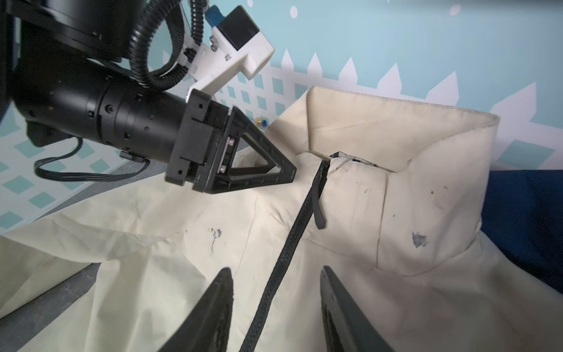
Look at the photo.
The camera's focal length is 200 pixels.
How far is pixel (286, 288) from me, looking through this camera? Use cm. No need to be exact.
Roughly 15 centimeters from the viewpoint.
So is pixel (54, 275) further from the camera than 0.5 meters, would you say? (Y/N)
N
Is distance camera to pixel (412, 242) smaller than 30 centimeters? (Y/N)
Y
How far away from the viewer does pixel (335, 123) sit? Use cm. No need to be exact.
I'd say 26 centimeters.
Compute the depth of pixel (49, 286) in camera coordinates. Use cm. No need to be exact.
The camera is 28 centimeters from pixel (49, 286).
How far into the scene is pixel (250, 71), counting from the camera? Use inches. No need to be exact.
About 8 inches from the camera.
